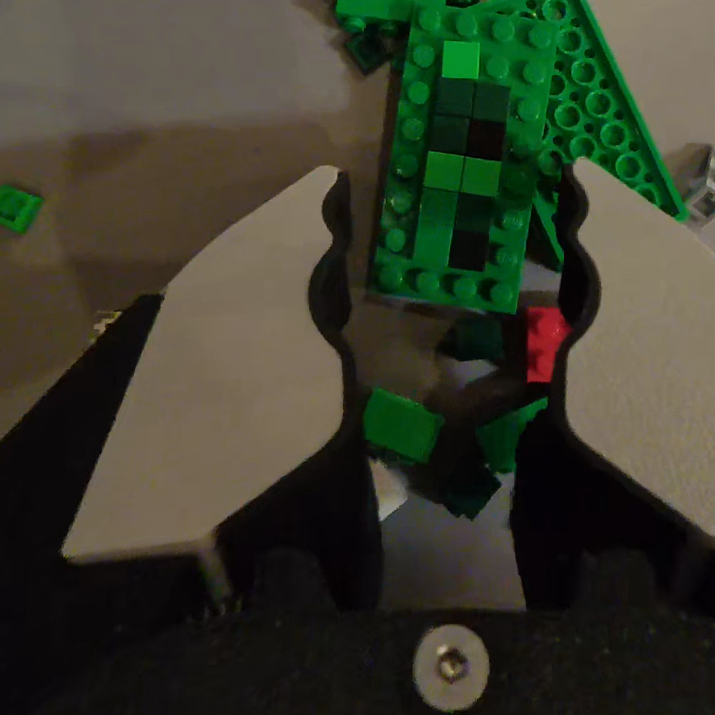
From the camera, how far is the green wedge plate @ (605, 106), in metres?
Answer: 0.135 m
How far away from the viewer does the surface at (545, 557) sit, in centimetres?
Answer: 14.8 cm
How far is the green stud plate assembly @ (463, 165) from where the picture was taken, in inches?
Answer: 5.2 in
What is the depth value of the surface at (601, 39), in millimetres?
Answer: 131 mm
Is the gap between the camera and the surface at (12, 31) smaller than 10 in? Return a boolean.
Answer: True
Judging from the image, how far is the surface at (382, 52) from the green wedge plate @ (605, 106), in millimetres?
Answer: 53 mm
